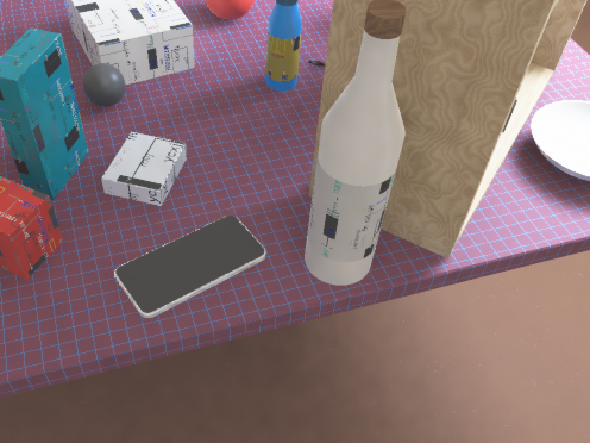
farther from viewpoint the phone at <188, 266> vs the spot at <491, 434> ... spot at <491, 434>
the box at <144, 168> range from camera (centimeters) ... 76.6
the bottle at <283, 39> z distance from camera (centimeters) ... 87.9
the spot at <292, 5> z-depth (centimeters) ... 85.4
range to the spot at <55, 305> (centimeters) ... 65.0
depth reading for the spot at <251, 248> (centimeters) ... 71.4
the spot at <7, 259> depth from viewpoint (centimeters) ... 65.5
